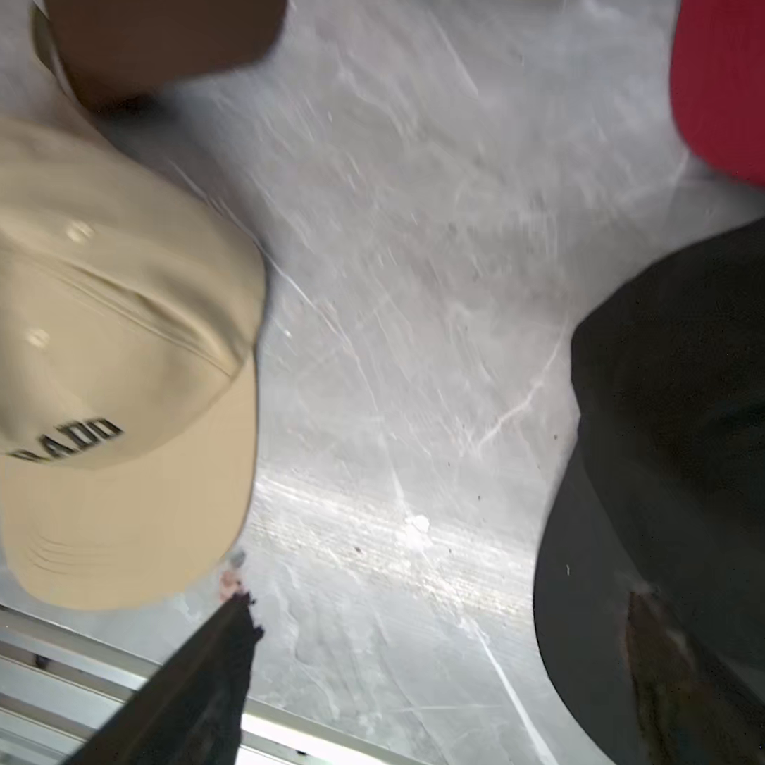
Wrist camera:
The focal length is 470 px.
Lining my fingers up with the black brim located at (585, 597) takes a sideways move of 7.3 centimetres to the right.
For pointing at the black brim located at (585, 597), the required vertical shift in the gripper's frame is down.
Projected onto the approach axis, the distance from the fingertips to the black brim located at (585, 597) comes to 10.4 centimetres.
